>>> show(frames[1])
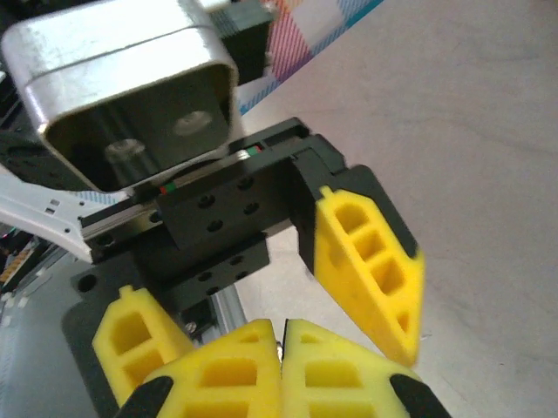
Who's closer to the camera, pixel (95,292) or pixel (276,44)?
pixel (95,292)

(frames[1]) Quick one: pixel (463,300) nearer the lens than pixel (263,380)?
no

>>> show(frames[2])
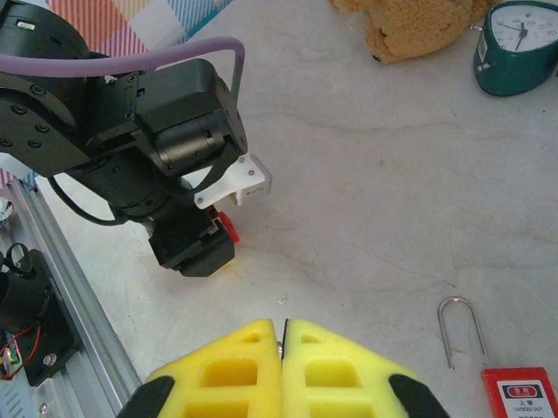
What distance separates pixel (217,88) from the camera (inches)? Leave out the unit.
8

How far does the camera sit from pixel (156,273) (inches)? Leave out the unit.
16

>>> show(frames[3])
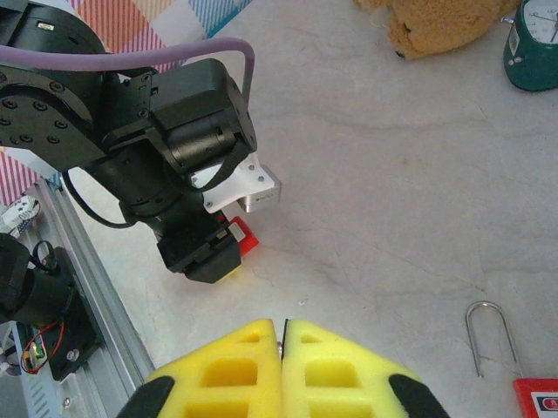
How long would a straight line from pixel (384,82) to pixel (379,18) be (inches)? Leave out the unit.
3

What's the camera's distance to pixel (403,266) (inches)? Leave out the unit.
13

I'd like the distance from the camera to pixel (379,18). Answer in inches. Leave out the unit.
17

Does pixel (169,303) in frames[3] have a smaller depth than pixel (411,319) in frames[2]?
no

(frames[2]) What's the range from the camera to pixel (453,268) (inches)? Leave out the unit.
12

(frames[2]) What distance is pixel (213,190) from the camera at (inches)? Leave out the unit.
12

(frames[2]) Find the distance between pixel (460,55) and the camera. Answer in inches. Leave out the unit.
17

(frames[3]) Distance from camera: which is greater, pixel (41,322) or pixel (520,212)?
pixel (41,322)

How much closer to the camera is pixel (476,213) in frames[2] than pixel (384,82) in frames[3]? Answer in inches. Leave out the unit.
5

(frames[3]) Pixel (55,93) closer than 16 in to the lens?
yes

